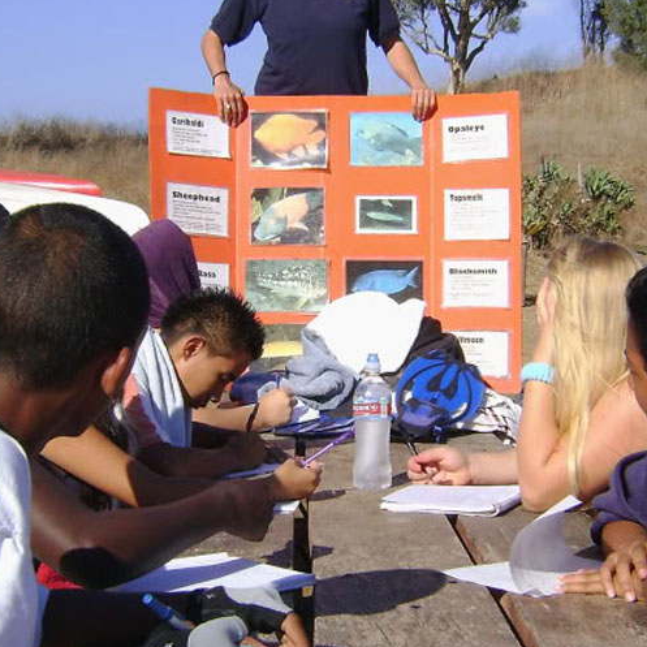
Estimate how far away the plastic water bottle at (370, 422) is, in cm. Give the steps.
Edges: (372, 353), (371, 490)
Actual size ≈ 39.8 cm
Size in pixels = √((372 - 371)² + (490 - 353)²) = 137 px
Focal length ≈ 1160 px
Distance = focal length · actual size / size in pixels = 1160 · 39.8 / 137 = 337.0 cm
